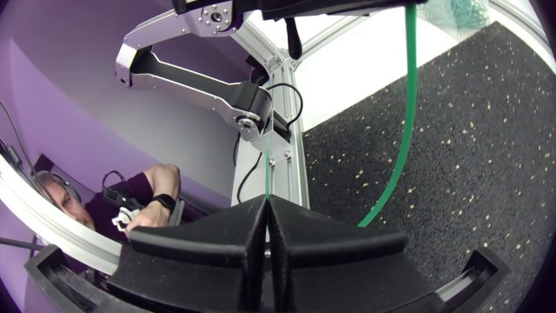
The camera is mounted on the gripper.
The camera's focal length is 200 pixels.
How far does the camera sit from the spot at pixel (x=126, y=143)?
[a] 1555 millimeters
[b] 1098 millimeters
[b]
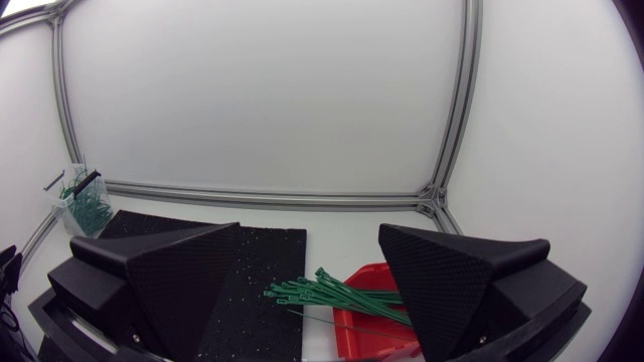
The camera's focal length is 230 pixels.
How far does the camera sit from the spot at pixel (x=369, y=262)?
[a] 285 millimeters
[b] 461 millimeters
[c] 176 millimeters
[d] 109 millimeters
[b]
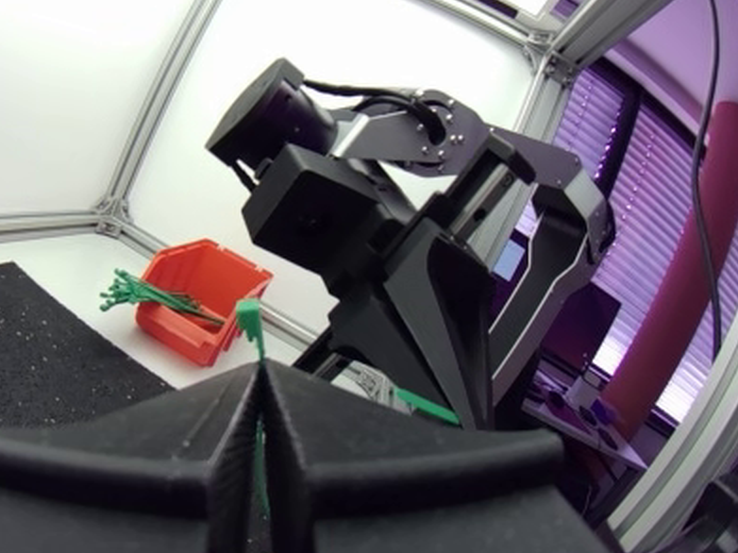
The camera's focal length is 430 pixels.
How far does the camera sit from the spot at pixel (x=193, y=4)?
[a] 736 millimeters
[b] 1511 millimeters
[a]
